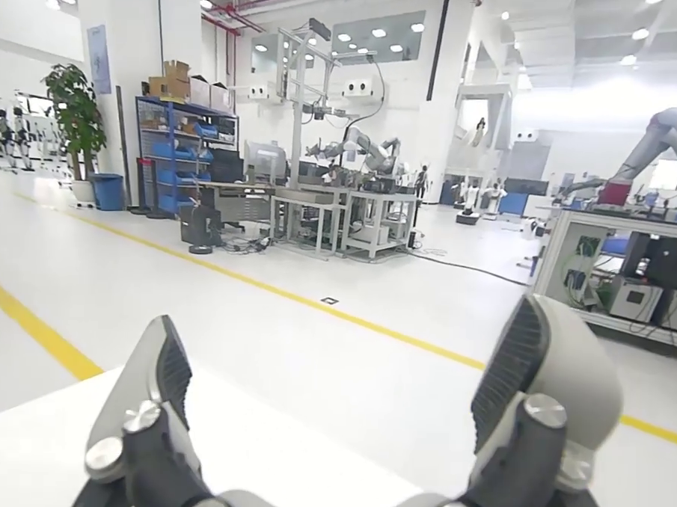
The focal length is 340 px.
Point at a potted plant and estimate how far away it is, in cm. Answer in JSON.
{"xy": [69, 89], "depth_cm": 443.0}
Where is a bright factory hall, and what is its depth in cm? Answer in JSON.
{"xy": [361, 149], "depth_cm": 378.6}
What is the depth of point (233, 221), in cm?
423.4
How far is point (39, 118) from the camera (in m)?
5.43
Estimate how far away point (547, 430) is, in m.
0.07
